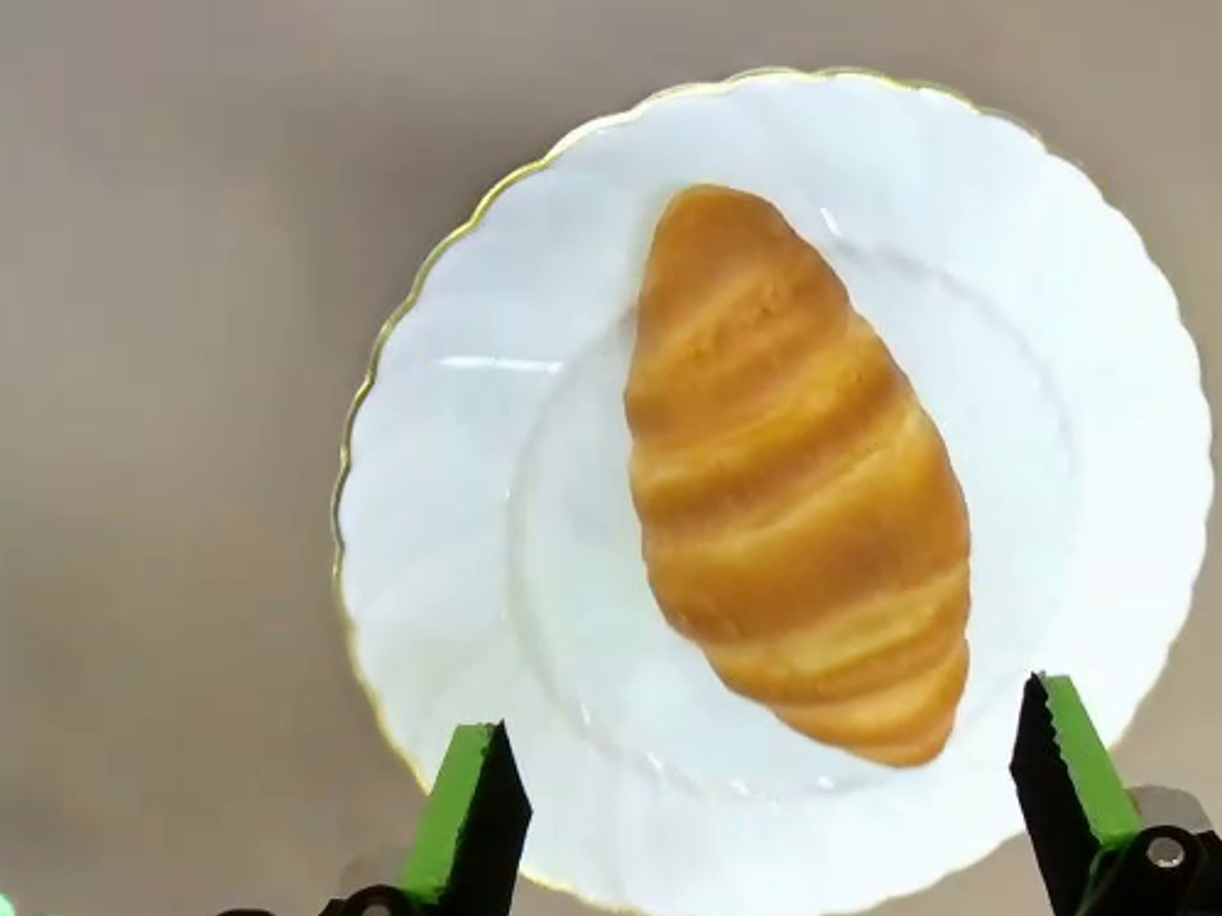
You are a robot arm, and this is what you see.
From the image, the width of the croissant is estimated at 7cm.
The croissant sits 17cm from the camera.
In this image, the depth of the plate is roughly 19cm.
